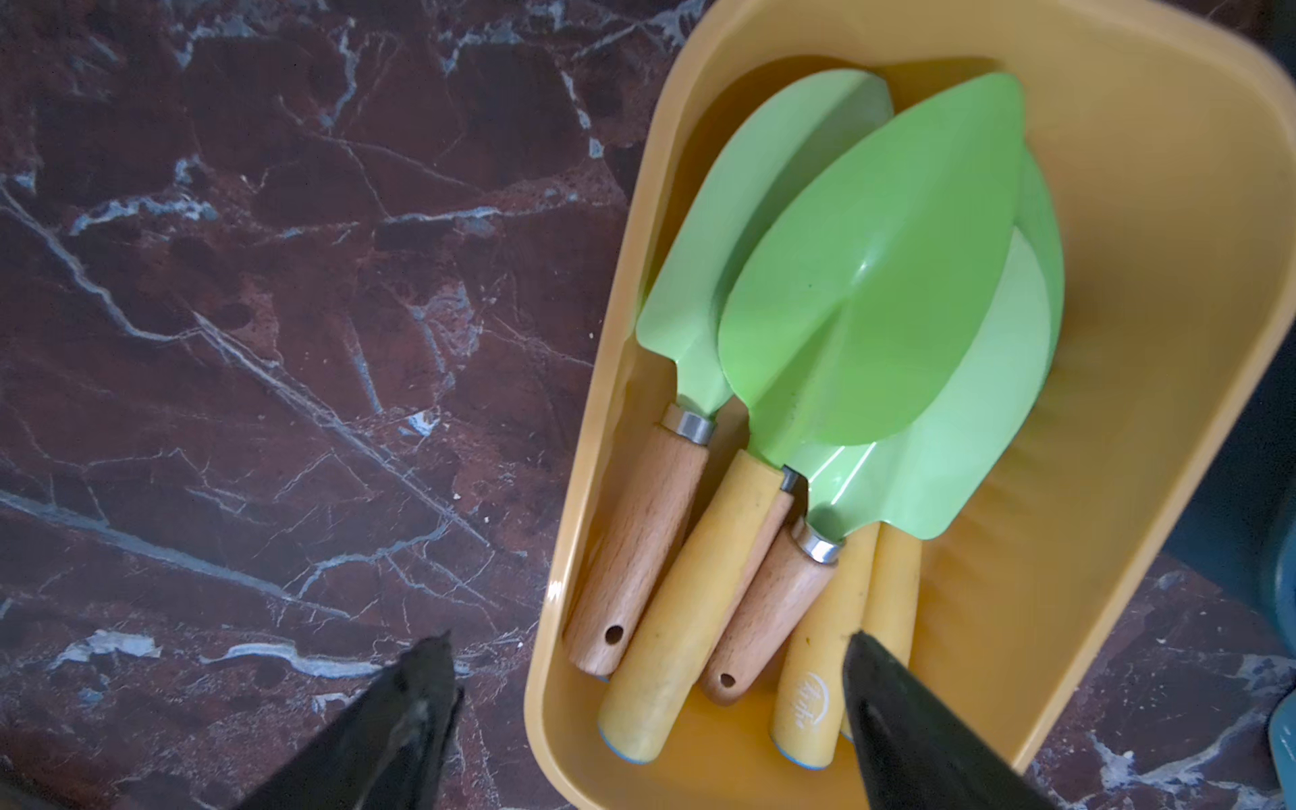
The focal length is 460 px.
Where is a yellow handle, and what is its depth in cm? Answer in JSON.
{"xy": [812, 701], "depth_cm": 16.9}
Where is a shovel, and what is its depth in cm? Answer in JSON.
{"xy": [830, 108], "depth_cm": 12.2}
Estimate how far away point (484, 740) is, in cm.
22.8
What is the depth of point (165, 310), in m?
0.17
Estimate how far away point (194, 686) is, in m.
0.22
